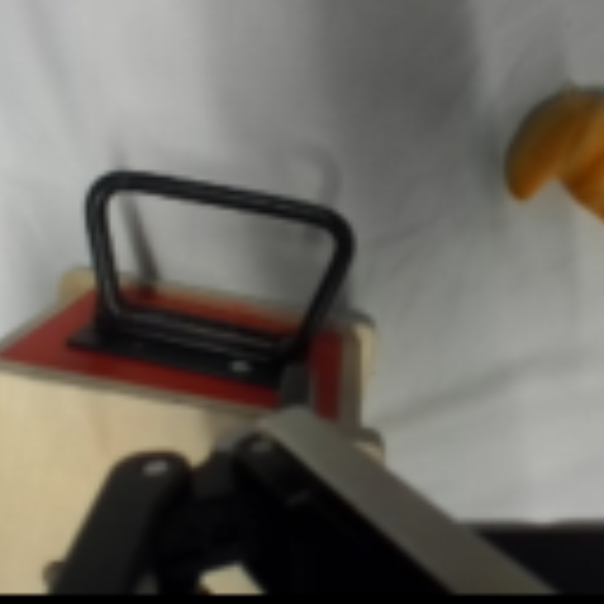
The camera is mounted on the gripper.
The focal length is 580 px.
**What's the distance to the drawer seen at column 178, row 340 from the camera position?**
23 cm

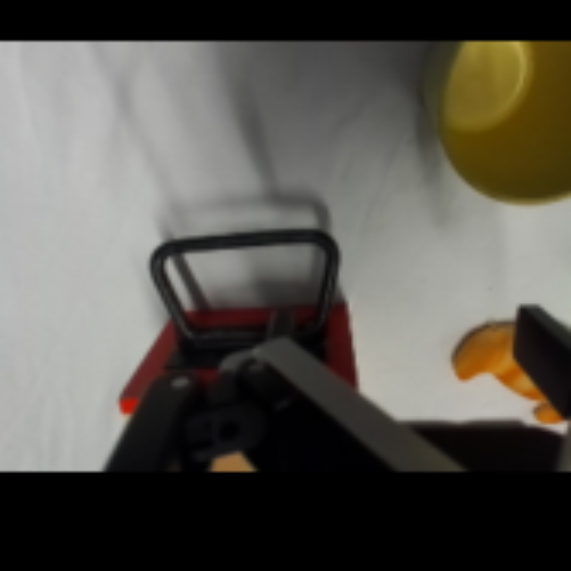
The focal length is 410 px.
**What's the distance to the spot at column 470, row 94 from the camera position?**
20 cm

